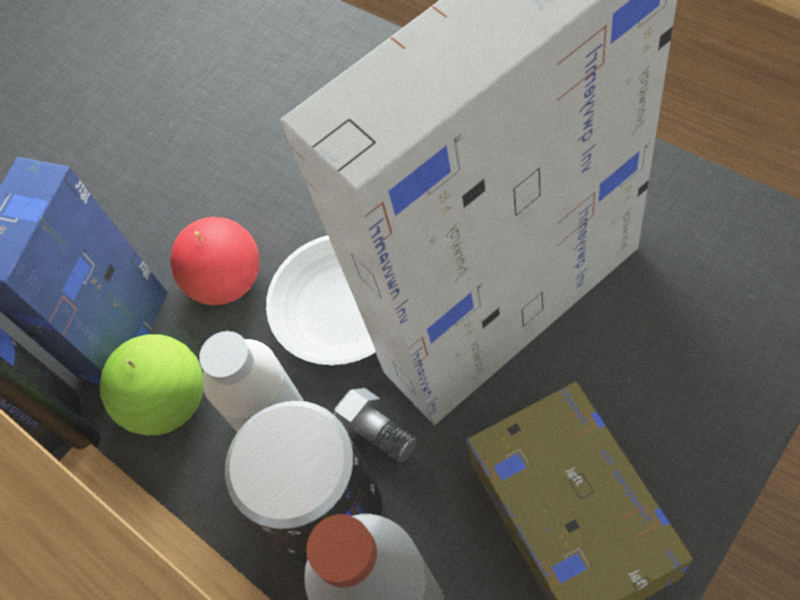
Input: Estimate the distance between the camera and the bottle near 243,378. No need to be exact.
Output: Roughly 22 inches
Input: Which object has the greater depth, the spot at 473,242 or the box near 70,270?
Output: The box near 70,270
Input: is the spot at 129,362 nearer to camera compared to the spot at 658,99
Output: Nope
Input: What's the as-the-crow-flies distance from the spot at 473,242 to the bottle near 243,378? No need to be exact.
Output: Roughly 7 inches
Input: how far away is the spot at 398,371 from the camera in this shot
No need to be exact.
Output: Roughly 23 inches
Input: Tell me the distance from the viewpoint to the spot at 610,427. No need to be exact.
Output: Roughly 24 inches
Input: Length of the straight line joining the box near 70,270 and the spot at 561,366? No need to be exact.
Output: Roughly 13 inches
